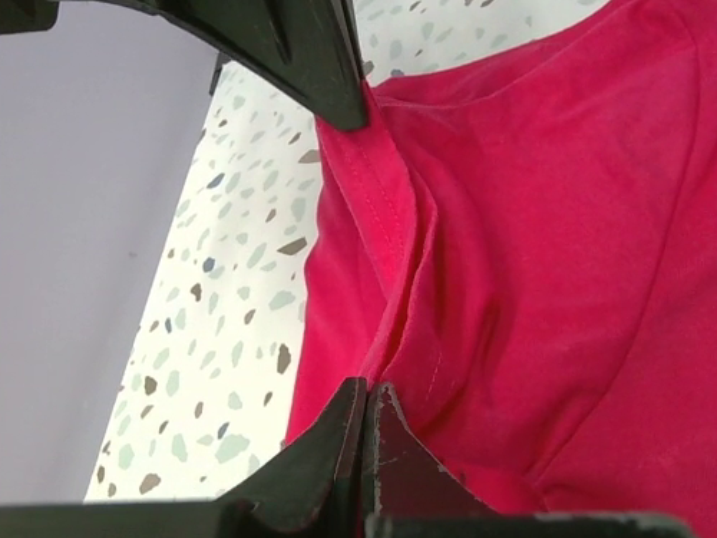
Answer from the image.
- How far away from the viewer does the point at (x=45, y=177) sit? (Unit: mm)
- Maybe 465 mm.
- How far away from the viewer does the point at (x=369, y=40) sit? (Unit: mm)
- Maybe 428 mm.
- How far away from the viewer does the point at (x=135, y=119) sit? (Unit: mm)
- Maybe 543 mm.
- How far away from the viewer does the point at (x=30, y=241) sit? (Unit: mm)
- Maybe 443 mm.
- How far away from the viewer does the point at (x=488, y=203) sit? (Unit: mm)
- Maybe 237 mm.
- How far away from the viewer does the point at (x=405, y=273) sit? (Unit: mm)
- Maybe 191 mm.
